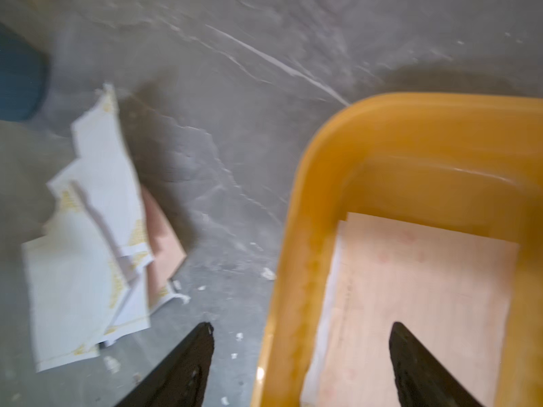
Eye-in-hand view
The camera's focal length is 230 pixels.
How far ahead along the tool axis is the white stationery paper sheet at (78, 289) from the TCP (cm)? 13.8
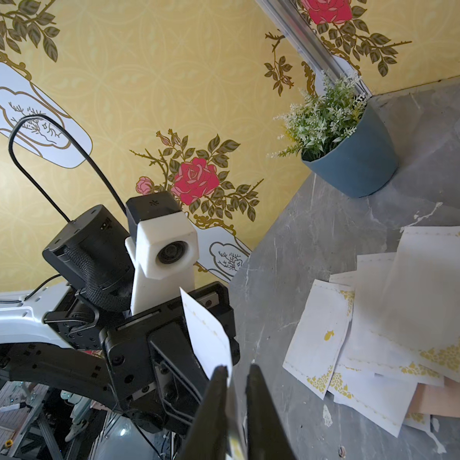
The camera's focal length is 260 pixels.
How far ahead along the tool axis is the white stationery paper sheet at (369, 352) from the TCP (cm)? 15.4
